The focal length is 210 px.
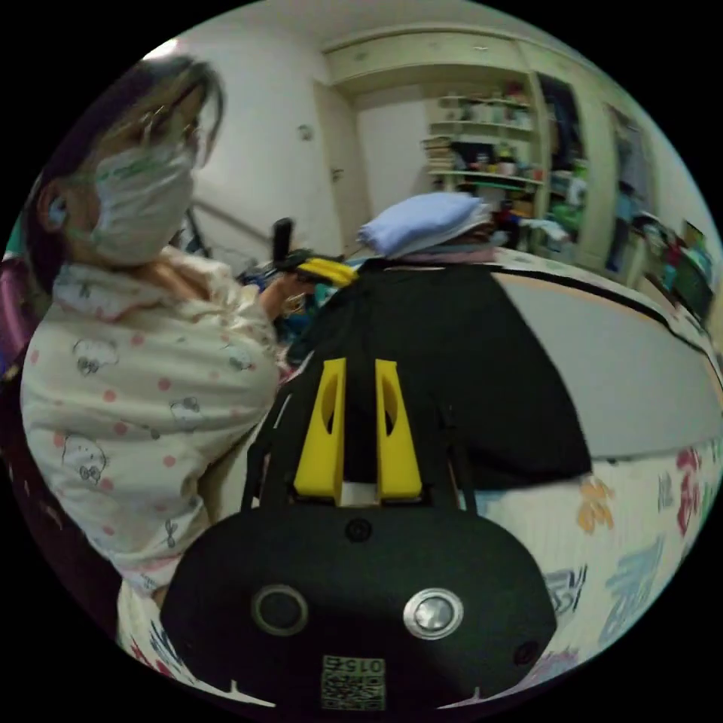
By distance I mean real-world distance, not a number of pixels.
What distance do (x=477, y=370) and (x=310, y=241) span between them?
280.6 cm

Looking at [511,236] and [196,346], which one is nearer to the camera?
[196,346]

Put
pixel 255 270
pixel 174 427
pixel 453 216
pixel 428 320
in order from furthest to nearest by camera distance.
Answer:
pixel 255 270 → pixel 453 216 → pixel 428 320 → pixel 174 427

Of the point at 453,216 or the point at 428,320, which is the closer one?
the point at 428,320

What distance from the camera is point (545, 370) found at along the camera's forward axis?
0.319 metres

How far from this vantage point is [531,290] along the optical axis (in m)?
0.549

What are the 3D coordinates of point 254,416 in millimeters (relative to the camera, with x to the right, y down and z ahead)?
(-181, 87, 338)

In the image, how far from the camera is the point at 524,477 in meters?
0.214

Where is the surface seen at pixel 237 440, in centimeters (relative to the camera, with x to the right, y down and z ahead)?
(-21.3, 13.0, 32.4)

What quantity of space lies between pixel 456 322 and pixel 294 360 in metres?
0.399

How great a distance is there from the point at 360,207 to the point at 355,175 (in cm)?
59.4

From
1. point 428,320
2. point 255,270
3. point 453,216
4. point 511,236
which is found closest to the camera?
point 428,320

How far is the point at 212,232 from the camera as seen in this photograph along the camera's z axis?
1361 millimetres

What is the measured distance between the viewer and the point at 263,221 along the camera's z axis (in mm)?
1772

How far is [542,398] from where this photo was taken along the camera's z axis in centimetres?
28.2

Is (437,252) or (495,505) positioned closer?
(495,505)

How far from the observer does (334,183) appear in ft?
8.082

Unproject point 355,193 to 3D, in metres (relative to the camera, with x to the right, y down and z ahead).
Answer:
(-0.062, -2.951, 2.979)

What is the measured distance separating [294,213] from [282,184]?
38.3 cm

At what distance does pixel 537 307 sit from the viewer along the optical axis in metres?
0.469

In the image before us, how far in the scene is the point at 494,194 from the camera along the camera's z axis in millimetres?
2206

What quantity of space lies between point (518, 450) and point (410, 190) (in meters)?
4.408

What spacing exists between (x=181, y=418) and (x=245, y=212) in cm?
220.8
